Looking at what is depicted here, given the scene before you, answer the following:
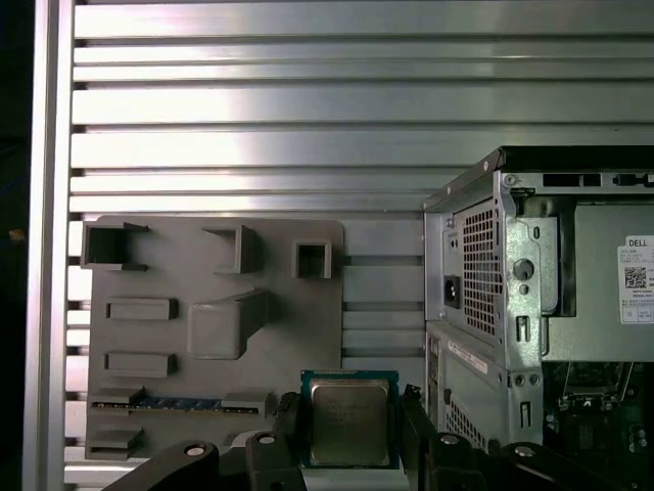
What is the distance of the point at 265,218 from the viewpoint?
359mm

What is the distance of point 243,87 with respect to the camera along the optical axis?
0.36m

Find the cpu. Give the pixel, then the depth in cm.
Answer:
[349, 421], 15.0 cm

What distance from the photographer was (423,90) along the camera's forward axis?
0.36 m

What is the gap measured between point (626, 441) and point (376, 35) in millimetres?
406

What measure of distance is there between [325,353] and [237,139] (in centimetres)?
20.4

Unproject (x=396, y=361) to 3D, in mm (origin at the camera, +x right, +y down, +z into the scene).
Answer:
(62, 96, 352)

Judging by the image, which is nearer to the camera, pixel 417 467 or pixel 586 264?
pixel 417 467

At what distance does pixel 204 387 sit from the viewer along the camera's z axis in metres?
0.35

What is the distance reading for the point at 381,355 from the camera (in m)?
0.35

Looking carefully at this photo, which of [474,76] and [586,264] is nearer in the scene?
[586,264]

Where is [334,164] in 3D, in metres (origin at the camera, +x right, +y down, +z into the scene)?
(0.008, -0.077, 0.361)

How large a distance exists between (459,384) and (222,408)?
0.19 m

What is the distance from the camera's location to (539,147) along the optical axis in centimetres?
18.2

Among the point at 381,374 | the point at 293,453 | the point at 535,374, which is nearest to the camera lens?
the point at 293,453

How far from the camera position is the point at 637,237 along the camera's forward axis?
19.5 cm

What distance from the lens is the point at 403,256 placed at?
356 millimetres
